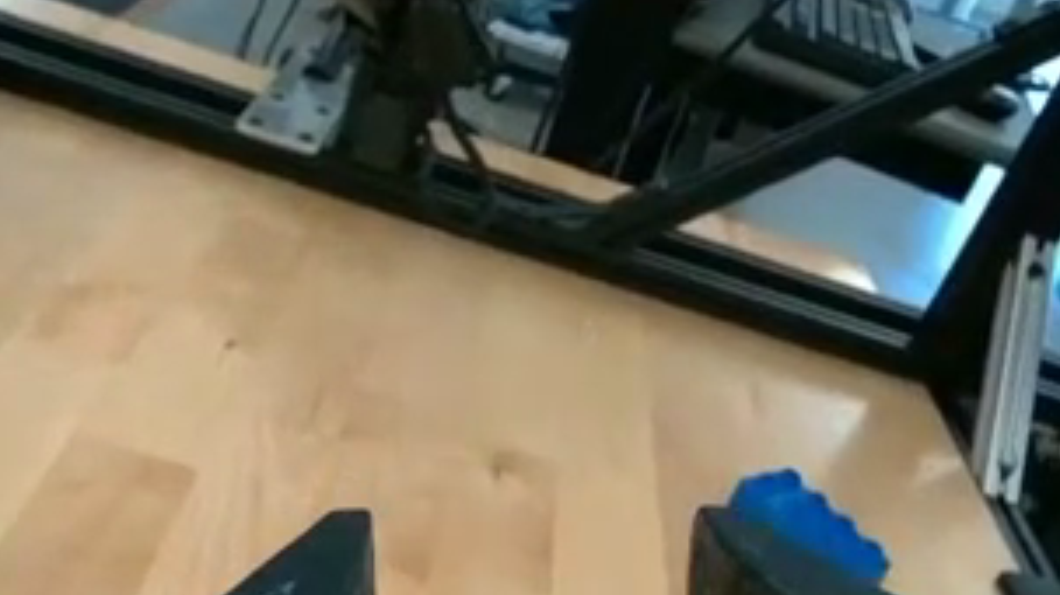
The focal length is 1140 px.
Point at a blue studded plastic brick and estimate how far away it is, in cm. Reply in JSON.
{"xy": [771, 488], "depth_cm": 49.9}
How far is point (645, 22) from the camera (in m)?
1.10
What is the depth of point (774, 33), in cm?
106.3
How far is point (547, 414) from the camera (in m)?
0.54
